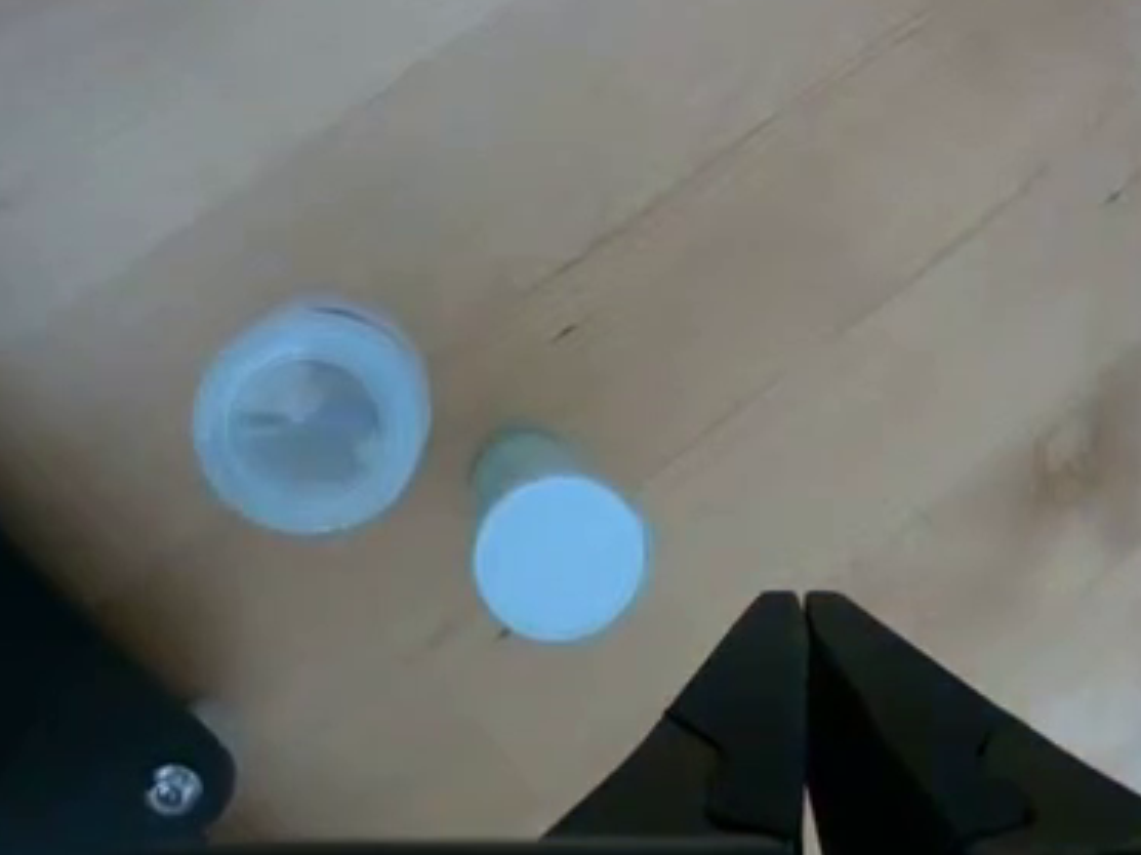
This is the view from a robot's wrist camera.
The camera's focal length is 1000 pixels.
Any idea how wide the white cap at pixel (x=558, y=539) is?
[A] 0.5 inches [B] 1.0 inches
B
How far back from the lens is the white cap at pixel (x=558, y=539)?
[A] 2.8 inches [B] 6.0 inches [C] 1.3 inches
B
